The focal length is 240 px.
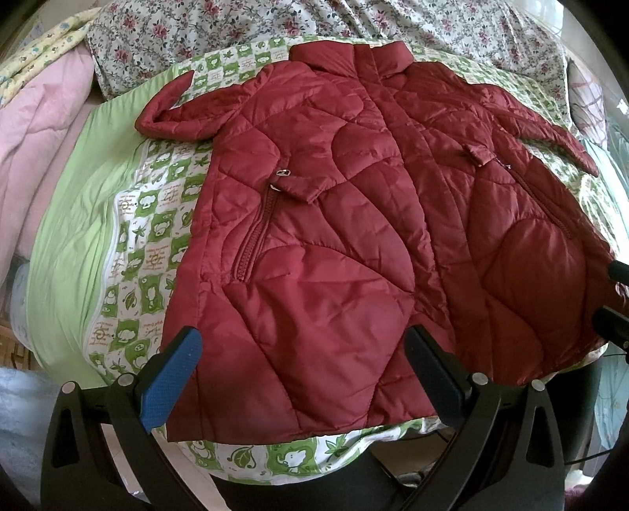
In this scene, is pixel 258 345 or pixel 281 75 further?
pixel 281 75

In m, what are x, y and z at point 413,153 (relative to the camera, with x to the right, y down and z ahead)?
(0.139, -0.131, 0.261)

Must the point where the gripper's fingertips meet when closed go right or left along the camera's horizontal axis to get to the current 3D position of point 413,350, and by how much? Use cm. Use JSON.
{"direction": "right", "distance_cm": 4.9}

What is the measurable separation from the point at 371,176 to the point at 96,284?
1.278 feet

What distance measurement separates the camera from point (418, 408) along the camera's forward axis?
14.7 cm

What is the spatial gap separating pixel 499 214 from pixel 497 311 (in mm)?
112

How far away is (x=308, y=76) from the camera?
336 millimetres

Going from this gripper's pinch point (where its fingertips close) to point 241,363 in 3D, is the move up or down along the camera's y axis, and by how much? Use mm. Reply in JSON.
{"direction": "down", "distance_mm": 32}

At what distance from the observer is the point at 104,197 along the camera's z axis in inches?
12.15

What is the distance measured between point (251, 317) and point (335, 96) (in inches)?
13.02

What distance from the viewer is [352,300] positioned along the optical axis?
0.587 ft

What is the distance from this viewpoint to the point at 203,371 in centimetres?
13.2

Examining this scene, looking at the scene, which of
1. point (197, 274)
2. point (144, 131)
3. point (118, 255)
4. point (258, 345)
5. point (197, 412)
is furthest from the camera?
point (144, 131)

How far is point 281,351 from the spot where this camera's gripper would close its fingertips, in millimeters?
34

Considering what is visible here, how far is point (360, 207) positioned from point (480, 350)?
0.571 ft

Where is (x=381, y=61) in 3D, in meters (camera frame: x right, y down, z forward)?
(0.157, -0.390, 0.348)

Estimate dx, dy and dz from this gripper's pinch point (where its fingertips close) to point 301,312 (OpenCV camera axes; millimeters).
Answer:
(0, 3, 33)

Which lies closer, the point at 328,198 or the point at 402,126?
the point at 328,198

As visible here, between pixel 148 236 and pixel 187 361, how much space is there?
252mm

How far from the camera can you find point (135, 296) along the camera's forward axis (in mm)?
239

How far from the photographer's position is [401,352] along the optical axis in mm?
167

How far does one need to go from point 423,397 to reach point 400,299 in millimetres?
86

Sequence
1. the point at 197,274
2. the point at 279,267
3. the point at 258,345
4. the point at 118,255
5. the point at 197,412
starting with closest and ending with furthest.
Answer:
1. the point at 197,412
2. the point at 258,345
3. the point at 197,274
4. the point at 279,267
5. the point at 118,255

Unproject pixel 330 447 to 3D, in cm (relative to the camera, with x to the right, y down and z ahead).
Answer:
(2.2, 15.4, 15.1)

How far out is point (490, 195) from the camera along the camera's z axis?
20.9 cm

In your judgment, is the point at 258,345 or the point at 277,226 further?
the point at 277,226

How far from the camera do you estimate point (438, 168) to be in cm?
24.4
